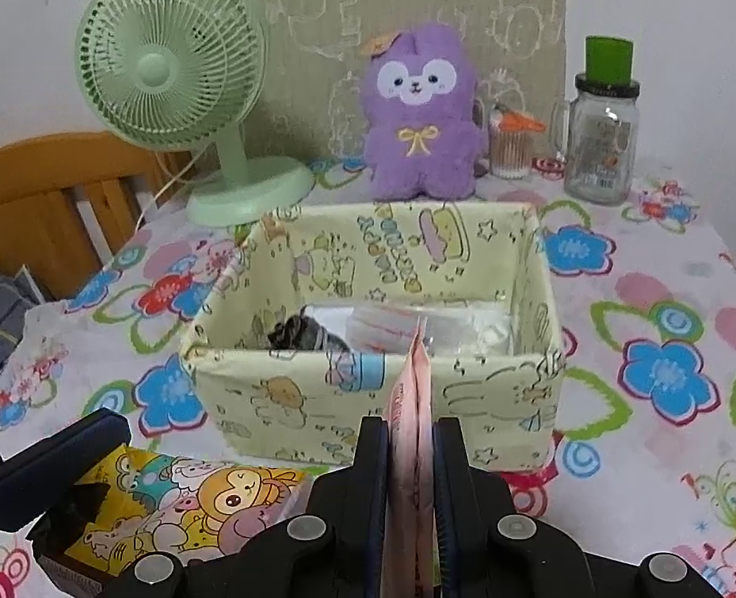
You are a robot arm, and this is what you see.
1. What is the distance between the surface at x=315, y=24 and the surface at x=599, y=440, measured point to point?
~59.2 centimetres
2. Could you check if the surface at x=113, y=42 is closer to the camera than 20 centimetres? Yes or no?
No
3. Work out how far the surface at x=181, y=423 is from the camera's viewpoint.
~33.7 centimetres
